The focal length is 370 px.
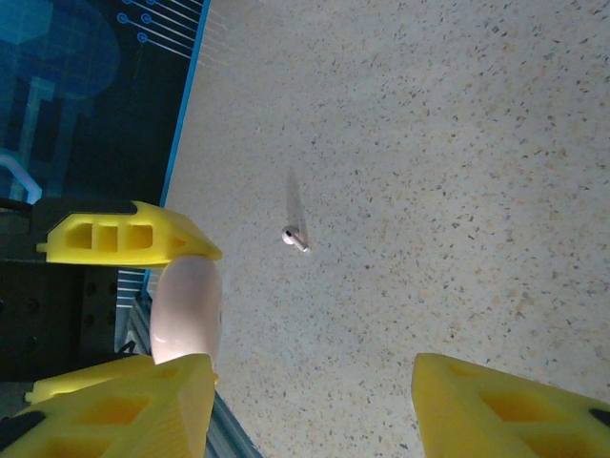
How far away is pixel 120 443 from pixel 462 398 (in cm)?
5.7

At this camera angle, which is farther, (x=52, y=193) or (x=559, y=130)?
(x=52, y=193)

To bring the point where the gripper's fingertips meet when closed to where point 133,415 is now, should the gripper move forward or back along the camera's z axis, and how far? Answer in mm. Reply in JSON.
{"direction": "back", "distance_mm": 21}

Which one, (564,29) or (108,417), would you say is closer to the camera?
(108,417)

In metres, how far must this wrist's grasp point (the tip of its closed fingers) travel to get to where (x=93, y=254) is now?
0.102

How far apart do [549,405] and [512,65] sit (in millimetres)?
193

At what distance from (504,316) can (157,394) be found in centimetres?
16.8

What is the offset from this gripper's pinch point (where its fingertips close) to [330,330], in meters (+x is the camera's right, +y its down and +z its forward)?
(0.017, 0.039, 0.188)

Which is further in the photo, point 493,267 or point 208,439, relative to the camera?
point 208,439

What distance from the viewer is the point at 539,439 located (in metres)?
0.057

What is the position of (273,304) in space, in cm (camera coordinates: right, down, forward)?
(-3.1, 6.7, 35.1)

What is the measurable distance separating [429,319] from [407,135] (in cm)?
12.1

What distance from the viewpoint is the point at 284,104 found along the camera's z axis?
396mm

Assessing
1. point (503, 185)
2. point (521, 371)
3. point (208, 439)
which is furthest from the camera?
point (208, 439)

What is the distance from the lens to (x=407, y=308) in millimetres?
228

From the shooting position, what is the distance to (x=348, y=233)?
0.283 m

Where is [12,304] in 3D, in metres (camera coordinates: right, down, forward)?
(-0.120, 0.029, 0.151)

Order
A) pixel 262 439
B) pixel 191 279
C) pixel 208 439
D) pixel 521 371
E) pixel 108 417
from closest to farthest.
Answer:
pixel 108 417 < pixel 191 279 < pixel 521 371 < pixel 262 439 < pixel 208 439

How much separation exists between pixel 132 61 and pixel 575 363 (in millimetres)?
823

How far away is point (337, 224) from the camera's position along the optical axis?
29.4cm

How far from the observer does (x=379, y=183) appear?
0.264 meters

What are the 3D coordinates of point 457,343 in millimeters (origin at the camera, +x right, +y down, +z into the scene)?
(81, 59, 199)

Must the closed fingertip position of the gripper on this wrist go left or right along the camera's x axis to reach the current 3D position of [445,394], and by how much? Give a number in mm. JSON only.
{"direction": "right", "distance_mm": 26}

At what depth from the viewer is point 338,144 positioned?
0.309 metres

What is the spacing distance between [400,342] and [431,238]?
66 mm

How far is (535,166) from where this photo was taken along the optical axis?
181mm

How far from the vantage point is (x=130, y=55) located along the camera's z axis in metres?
0.718
